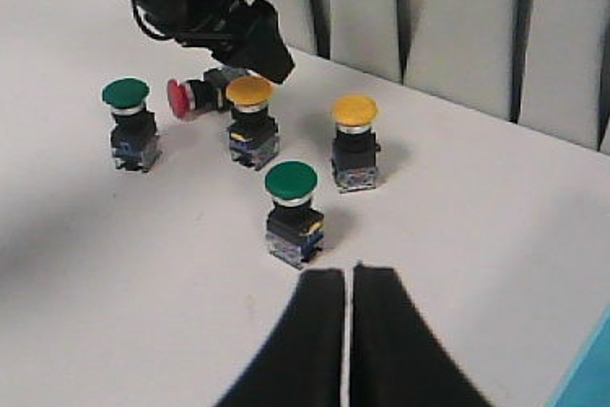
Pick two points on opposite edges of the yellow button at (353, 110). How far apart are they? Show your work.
Actual size: about 3.5 cm
Opposite edges: (332, 110), (376, 110)
Size in pixels = 376 - 332 = 44 px
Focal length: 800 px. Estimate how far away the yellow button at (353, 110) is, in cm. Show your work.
Depth = focal length * actual size / size in pixels = 800 * 3.5 / 44 = 63.6 cm
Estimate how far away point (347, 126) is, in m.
0.633
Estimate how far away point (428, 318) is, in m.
0.573
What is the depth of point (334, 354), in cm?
8.9
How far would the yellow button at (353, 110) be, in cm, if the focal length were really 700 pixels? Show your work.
Depth = focal length * actual size / size in pixels = 700 * 3.5 / 44 = 55.7 cm
